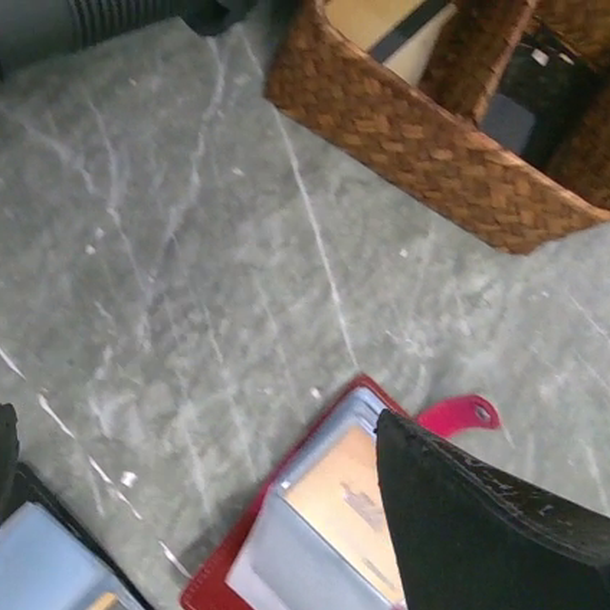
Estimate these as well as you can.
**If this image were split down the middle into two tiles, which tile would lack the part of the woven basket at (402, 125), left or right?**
Left.

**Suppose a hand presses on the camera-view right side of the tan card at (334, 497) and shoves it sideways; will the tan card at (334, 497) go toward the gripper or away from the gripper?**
Toward the gripper.

